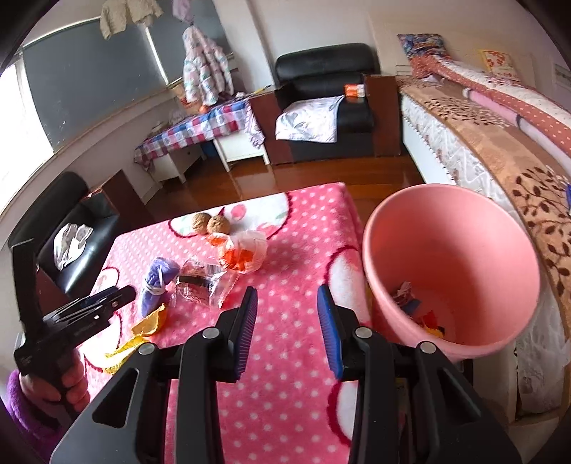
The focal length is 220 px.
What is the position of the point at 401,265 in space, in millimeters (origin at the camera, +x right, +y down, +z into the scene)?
(187, 49, 323)

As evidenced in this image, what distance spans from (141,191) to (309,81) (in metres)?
1.811

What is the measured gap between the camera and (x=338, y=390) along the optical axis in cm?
14.5

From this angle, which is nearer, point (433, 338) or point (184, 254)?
point (433, 338)

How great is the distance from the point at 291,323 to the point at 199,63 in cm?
187.4

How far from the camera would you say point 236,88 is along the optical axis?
5.528ft

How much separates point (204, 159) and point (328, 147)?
56.46 inches

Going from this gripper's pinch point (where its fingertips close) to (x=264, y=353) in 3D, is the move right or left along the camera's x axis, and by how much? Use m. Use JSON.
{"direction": "left", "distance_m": 0.023}

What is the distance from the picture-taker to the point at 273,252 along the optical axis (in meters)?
0.284

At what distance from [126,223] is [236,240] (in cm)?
112.8

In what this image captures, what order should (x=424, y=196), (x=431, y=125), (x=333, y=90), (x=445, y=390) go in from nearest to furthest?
(x=445, y=390) < (x=424, y=196) < (x=431, y=125) < (x=333, y=90)

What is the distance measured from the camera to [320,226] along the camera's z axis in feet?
0.939

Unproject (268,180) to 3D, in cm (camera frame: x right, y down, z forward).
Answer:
(-12.0, -36.9, 146.0)

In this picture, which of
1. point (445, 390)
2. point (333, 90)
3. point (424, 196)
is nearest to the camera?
point (445, 390)

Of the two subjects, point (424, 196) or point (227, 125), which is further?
point (227, 125)

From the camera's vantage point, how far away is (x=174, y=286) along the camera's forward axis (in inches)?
11.25

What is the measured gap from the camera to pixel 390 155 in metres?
1.248

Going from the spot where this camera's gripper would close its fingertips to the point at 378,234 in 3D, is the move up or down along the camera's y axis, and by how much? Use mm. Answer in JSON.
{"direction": "up", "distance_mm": 38}

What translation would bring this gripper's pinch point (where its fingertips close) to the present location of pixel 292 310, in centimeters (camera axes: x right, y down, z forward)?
(0.5, 4.1, 8.9)

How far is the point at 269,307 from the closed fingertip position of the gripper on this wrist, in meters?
0.110

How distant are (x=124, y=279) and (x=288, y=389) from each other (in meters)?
0.355

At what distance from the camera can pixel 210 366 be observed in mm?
62

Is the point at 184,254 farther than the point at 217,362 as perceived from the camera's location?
Yes

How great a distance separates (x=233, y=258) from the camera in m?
0.234

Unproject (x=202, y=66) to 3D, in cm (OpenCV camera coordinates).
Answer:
(-65.4, -130.9, 124.5)

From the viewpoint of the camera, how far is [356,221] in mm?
319

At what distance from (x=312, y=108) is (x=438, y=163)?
85.2cm
